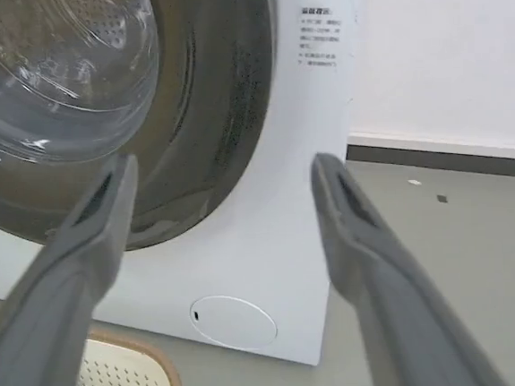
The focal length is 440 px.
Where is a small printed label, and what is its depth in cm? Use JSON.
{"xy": [318, 50], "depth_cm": 34.2}
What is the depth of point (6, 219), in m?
0.504
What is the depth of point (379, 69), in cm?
87.2
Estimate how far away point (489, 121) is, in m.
0.872
